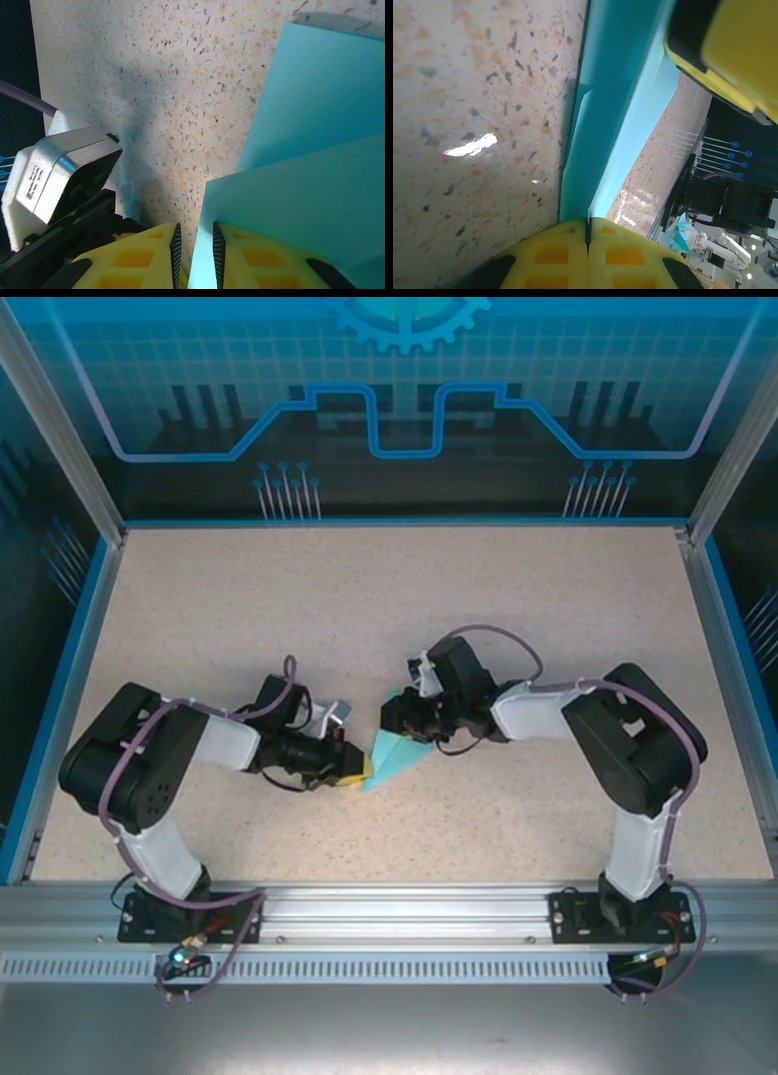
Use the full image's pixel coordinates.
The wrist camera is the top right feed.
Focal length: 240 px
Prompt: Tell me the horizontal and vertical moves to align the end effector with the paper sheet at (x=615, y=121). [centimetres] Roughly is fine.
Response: right 1cm and up 5cm

